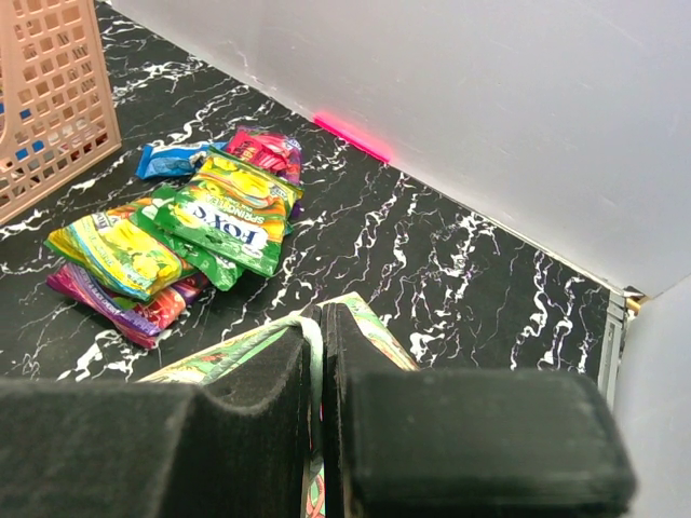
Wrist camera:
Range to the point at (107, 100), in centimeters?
54.7 cm.
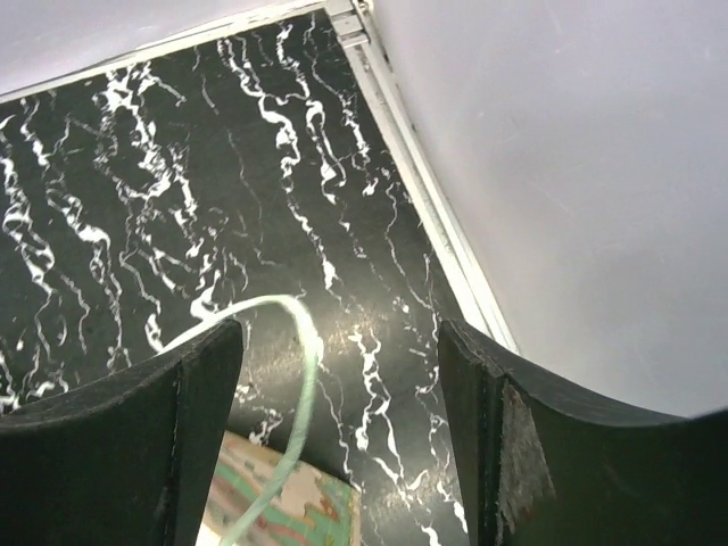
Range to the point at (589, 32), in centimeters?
25.4 cm.
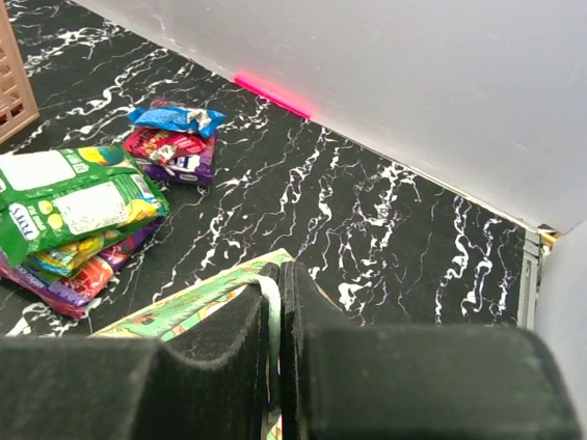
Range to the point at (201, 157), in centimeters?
56.1 cm.
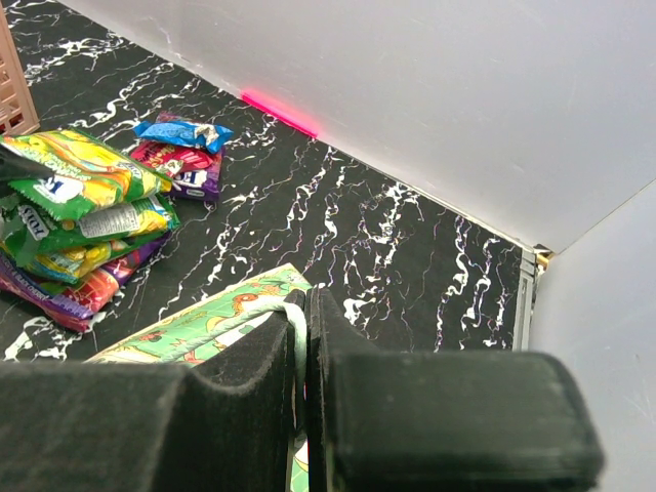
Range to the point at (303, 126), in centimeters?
73.0 cm.
